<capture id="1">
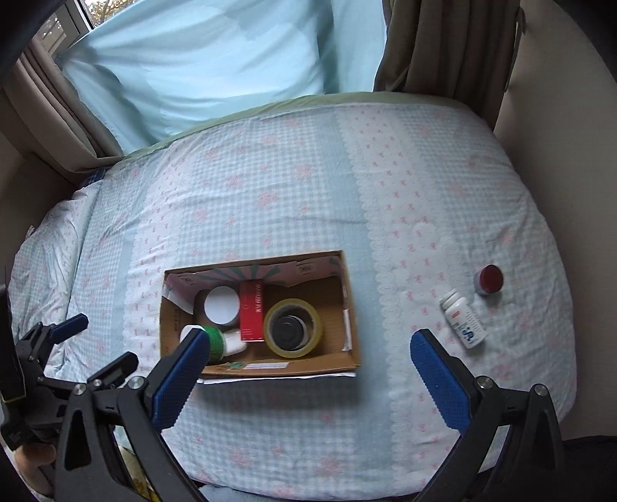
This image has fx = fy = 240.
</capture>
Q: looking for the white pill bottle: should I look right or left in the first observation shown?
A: right
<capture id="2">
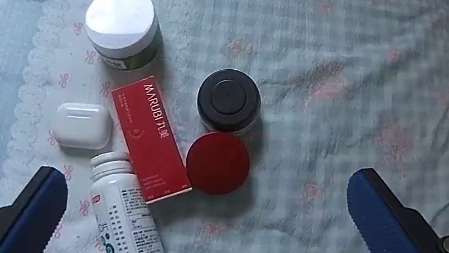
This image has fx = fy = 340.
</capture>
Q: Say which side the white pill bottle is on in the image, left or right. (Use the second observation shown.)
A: left
